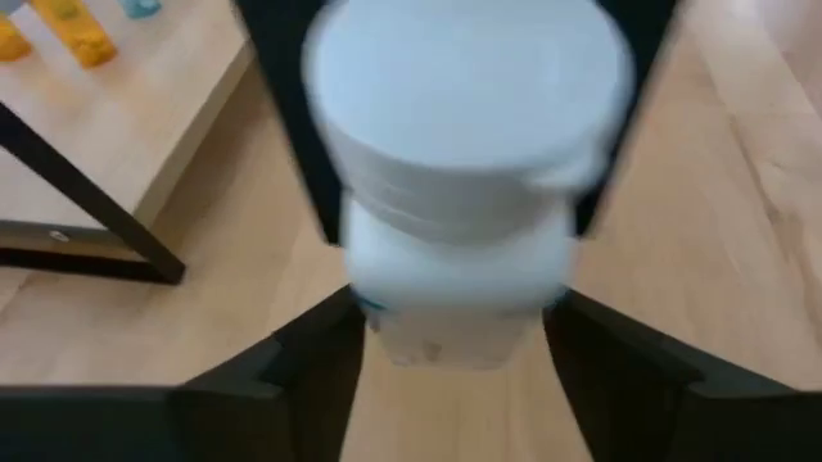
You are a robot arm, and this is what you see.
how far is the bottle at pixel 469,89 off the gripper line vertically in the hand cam Up by 5.5 cm
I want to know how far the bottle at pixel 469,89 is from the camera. 4.5 cm
